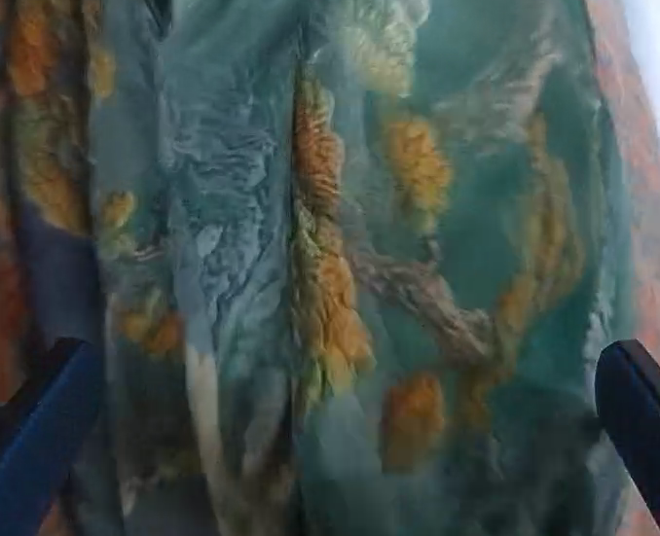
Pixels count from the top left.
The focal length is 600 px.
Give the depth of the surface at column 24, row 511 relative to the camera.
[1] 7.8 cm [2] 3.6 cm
1
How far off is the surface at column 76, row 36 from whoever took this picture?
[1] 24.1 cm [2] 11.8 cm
2
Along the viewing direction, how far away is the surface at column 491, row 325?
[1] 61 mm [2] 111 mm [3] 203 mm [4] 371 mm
2
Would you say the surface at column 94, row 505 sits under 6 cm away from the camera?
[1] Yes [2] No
2
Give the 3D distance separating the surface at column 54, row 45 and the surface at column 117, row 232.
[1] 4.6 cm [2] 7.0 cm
1
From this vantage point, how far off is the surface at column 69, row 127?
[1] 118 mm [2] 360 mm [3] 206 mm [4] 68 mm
1
